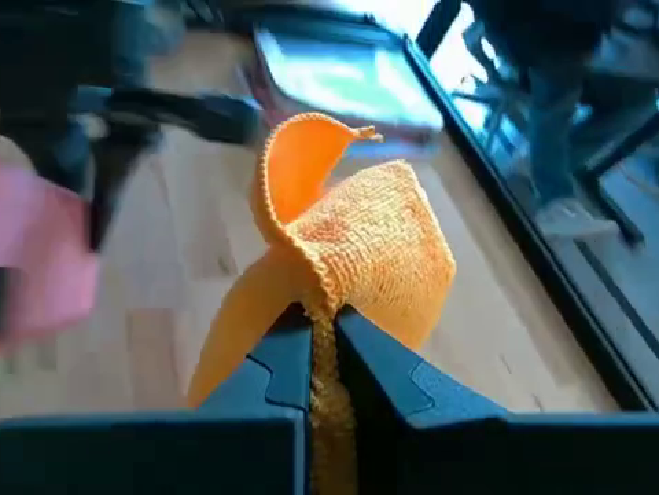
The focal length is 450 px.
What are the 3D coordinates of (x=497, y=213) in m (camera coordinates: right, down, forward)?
(0.192, -0.039, 0.531)

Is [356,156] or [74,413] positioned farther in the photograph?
[356,156]

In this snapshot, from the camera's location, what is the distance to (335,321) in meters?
0.093

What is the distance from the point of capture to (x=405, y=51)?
2.165 feet

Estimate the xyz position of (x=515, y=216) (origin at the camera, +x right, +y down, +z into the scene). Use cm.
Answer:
(20.8, -3.5, 52.2)

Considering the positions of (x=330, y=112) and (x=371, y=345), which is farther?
(x=330, y=112)

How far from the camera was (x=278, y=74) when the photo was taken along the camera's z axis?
49.7 cm

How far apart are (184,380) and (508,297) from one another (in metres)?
0.322

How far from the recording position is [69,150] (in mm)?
222

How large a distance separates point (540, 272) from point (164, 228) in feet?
1.265

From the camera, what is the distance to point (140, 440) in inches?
1.32

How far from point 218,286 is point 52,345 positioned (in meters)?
0.121

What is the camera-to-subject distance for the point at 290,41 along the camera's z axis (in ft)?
1.851

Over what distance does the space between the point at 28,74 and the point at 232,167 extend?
10.42 inches

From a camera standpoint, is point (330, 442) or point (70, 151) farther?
point (70, 151)

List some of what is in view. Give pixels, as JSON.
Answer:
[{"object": "orange cloth", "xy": [349, 255]}]

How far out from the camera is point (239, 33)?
55.1cm

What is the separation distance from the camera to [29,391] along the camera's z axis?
249 millimetres
